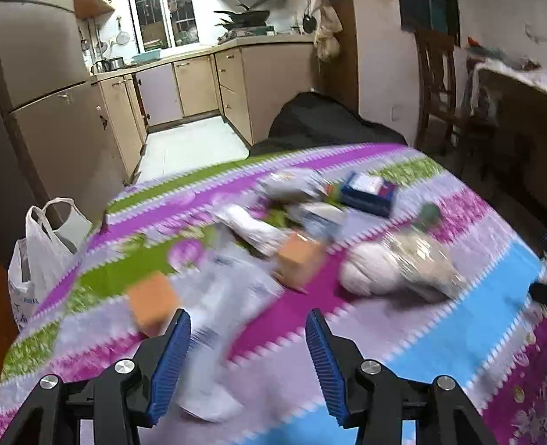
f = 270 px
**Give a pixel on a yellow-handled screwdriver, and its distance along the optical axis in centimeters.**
This image doesn't seem to have a yellow-handled screwdriver in it.

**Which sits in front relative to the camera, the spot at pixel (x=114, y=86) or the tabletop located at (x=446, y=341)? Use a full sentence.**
The spot at pixel (x=114, y=86) and the tabletop located at (x=446, y=341) differ in depth, and the closer of them is the tabletop located at (x=446, y=341).

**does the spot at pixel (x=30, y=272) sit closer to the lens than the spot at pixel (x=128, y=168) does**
yep

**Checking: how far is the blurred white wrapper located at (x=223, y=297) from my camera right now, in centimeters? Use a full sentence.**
The depth of the blurred white wrapper located at (x=223, y=297) is 17.6 centimeters.

